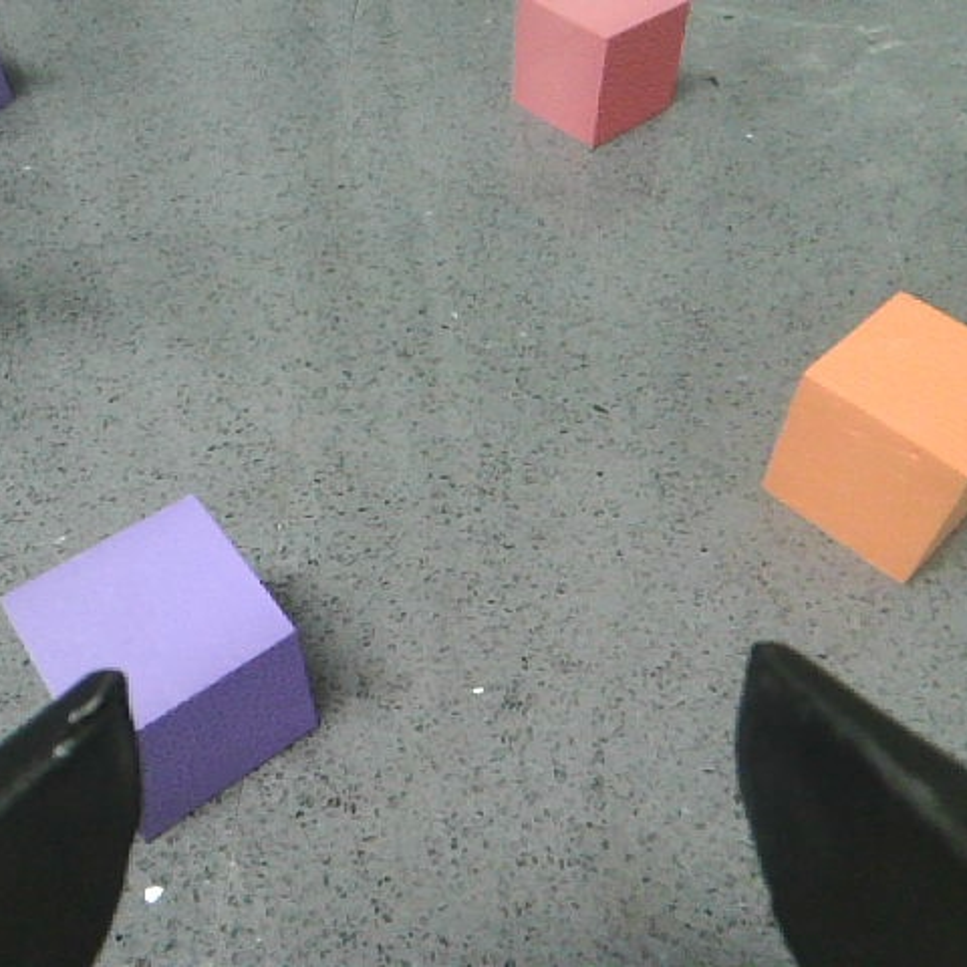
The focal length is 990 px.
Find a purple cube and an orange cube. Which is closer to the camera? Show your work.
Purple cube: pixel (164, 603), depth: about 27.6 cm
Orange cube: pixel (907, 422), depth: about 31.4 cm
Comparison: 27.6 < 31.4
Closer: purple cube
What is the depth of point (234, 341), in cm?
42.7
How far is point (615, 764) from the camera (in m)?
0.308
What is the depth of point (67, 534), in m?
0.364
